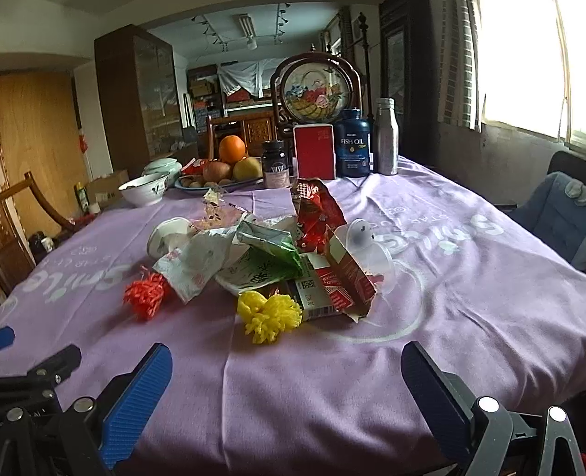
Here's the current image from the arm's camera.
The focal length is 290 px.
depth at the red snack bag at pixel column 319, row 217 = 36.9 cm
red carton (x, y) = column 349, row 279
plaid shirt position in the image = Not found
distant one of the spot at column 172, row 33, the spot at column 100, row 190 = The spot at column 172, row 33
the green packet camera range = 28.9 cm
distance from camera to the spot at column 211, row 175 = 70.6 cm
